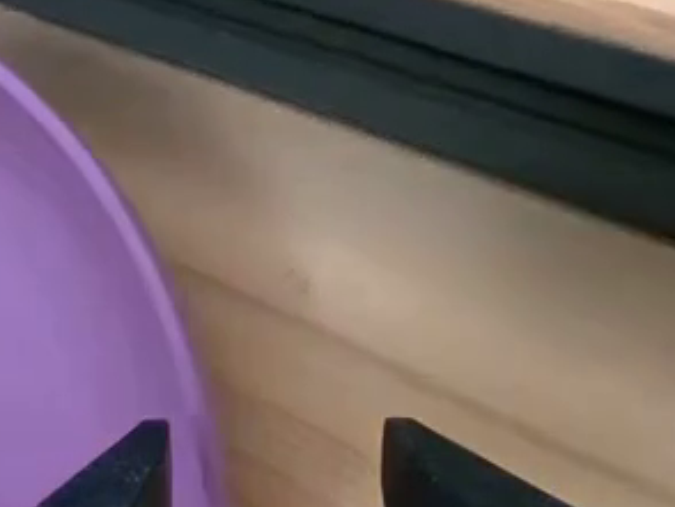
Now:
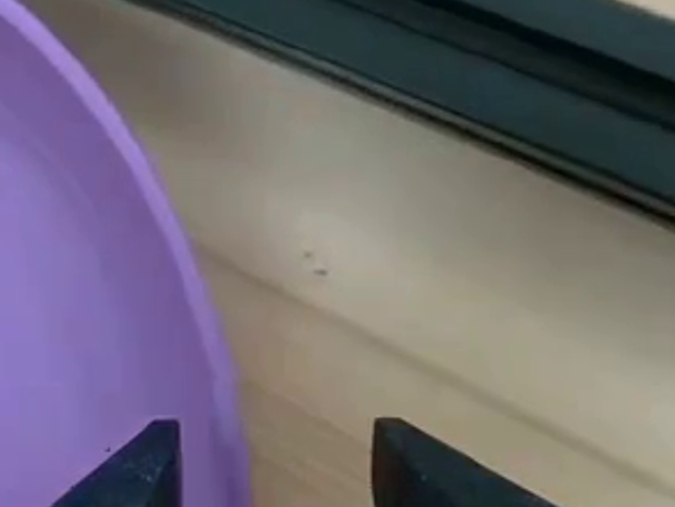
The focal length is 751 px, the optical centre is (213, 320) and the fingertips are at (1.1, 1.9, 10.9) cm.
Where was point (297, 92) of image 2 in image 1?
[287, 128]
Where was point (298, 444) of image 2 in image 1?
[287, 444]
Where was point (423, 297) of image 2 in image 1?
[399, 305]
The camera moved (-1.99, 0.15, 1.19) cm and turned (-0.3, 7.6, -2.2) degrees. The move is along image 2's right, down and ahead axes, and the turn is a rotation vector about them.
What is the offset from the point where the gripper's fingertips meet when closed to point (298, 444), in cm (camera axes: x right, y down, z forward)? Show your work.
Match in image 1: (287, 444)
Lens distortion: small
Without the rotation = (287, 444) rotated by (0.3, -7.6, 2.2) degrees = (182, 440)
Shift in x = 182 - 298 = -116 px
Pixels from centre = 182 - 213 = -31 px
Depth = (focal length × move right - pixels from centre × move ahead) / shift = (751 × (-1.99) - (-31) × 1.19) / (-116) = (-1494.49 - (-36.89)) / (-116) = -1457.6 / (-116) = 12.6 cm
Right of the camera = (x - centre x) × depth / focal length = (298 - 213) × 12.6 / 751 = 1.4 cm
Down from the camera = (y - centre y) × depth / focal length = (444 - 320) × 12.6 / 751 = 2.1 cm
Offset = (right, down, depth) - fingertips = (1.4, 2.1, 12.6) - (1.1, 1.9, 10.9) = (0.3, 0.2, 1.7) cm
Between the fingers? maybe
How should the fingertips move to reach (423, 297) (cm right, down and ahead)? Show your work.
Match in image 1: (399, 305)
Lens distortion: small
Without the rotation = (399, 305) rotated by (0.3, -7.6, 2.2) degrees = (297, 307)
Shift in x = 297 - 423 = -126 px
Pixels from centre = 297 - 213 = 84 px
Depth = (focal length × move right - pixels from centre × move ahead) / shift = (751 × (-1.99) - 84 × 1.19) / (-126) = (-1494.49 - 99.96) / (-126) = -1594.45 / (-126) = 12.7 cm
Right of the camera = (x - centre x) × depth / focal length = (423 - 213) × 12.7 / 751 = 3.6 cm
Down from the camera = (y - centre y) × depth / focal length = (297 - 320) × 12.7 / 751 = -0.4 cm
Offset = (right, down, depth) - fingertips = (3.6, -0.4, 12.7) - (1.1, 1.9, 10.9) = (2.5, -2.3, 1.8) cm
Between the fingers? no
